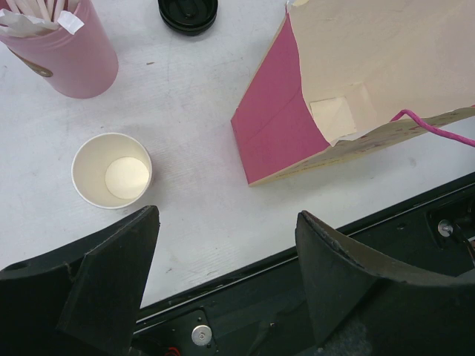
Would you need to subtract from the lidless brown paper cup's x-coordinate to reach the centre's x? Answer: No
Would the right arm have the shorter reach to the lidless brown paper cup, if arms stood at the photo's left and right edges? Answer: No
